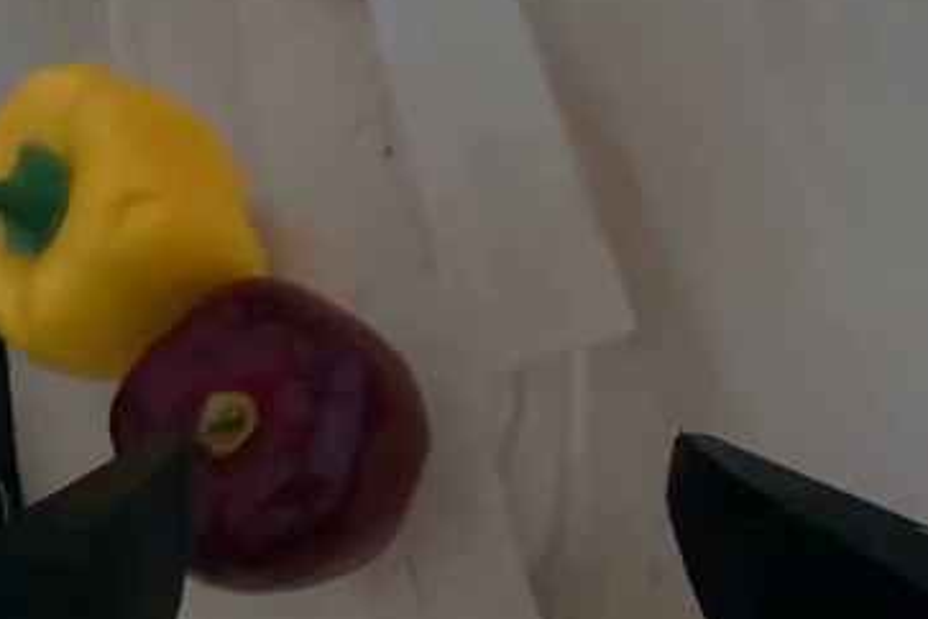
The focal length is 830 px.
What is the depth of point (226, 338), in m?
0.169
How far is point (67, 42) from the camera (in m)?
0.307
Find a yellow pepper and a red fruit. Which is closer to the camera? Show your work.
Yellow pepper: pixel (103, 228), depth ≈ 18.8 cm
Red fruit: pixel (272, 379), depth ≈ 16.4 cm
Comparison: 16.4 < 18.8
Closer: red fruit
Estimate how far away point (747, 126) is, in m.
0.226
